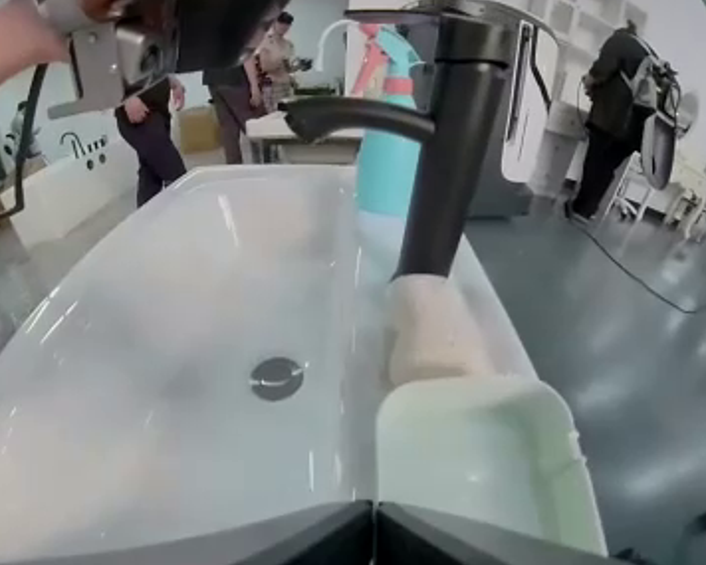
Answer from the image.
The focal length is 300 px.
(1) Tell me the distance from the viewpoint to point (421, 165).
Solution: About 18.2 cm from the camera.
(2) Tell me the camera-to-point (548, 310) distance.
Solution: It's roughly 101.8 cm from the lens.
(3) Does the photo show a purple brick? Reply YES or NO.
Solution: NO
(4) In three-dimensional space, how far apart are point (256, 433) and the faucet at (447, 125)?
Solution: Close to 28.9 cm.
